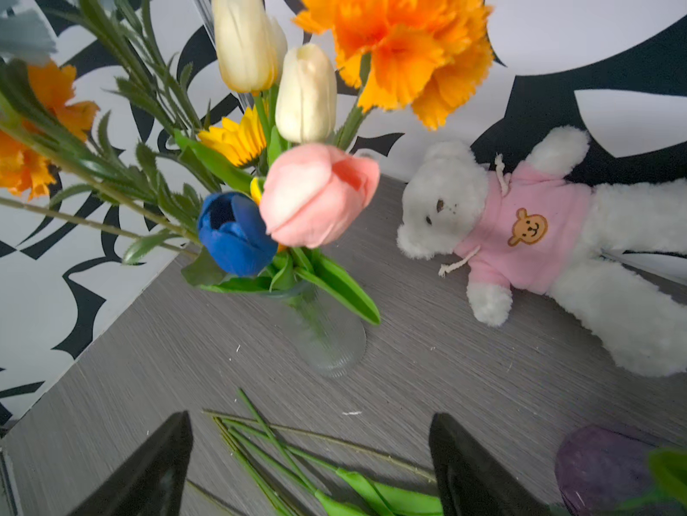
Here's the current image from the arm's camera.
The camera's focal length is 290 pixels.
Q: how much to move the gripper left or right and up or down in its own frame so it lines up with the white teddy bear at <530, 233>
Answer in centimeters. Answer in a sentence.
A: The alignment correction needed for the white teddy bear at <530, 233> in the gripper's frame is 22.3 cm right and 2.6 cm down.
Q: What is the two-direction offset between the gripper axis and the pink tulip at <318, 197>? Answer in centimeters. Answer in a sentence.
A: The sideways and vertical offset from the gripper's axis to the pink tulip at <318, 197> is 0.2 cm left and 6.4 cm up.
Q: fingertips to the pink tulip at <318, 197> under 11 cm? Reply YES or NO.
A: YES
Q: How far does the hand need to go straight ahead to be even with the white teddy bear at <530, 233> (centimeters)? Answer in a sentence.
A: For the fingertips to be even with the white teddy bear at <530, 233>, the arm must advance 23.2 cm.
